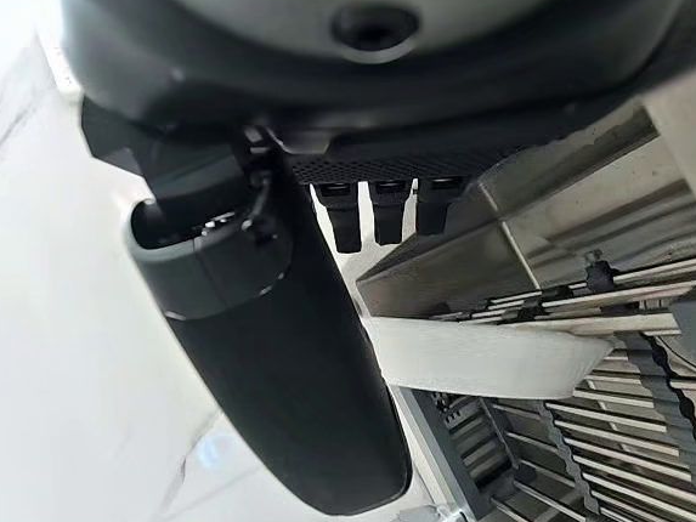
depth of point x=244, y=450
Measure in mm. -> 465
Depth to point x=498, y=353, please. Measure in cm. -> 16.3
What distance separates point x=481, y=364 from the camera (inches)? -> 6.5
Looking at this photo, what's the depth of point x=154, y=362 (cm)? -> 46.7
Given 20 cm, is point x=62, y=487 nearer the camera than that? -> No.
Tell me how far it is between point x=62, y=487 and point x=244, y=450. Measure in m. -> 0.208
